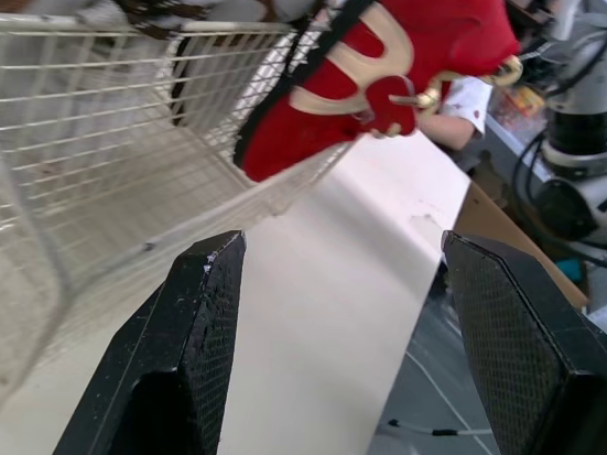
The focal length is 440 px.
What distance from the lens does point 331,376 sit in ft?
0.99

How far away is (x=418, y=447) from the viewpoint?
0.45 m

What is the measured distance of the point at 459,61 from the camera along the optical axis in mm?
200

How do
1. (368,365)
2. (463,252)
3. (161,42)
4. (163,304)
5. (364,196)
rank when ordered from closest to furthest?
1. (163,304)
2. (463,252)
3. (161,42)
4. (368,365)
5. (364,196)

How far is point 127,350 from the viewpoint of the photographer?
62 millimetres

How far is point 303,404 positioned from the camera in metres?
0.27

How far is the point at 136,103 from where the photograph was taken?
0.19m

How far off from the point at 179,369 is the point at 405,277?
403 mm

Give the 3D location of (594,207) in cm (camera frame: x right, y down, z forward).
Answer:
(26.3, -1.8, 38.8)

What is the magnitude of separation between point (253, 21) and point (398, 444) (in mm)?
417

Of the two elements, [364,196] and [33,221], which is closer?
[33,221]

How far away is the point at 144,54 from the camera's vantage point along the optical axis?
6.38 inches

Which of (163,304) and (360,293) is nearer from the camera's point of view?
(163,304)

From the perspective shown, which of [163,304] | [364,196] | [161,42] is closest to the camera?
[163,304]

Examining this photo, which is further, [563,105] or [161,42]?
[563,105]

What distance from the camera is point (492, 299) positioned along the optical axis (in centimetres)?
7.7

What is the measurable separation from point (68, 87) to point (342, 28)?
4.76 inches

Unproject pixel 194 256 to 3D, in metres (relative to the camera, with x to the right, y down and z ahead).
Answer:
(-0.019, 0.005, 0.077)

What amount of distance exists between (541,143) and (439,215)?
0.19 m

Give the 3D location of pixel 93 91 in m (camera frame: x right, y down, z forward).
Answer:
(-0.079, -0.051, 0.162)

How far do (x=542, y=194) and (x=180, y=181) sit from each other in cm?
34.5

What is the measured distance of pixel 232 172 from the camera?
1.224 ft

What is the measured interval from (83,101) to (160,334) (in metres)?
0.14
